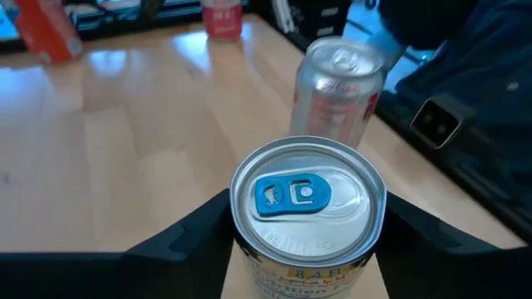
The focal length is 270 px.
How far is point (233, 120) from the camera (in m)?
0.323
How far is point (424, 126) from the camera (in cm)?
29.2
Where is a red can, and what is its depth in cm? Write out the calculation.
Location: (224, 26)
Edge pixels: (204, 19), (242, 19)
Size in pixels = 242 − 204 = 38 px
Physical size ≈ 6.2 cm
Depth = focal length × physical size ÷ size in pixels = 270 × 6.2 ÷ 38 = 44.1 cm
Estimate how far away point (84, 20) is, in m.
0.446
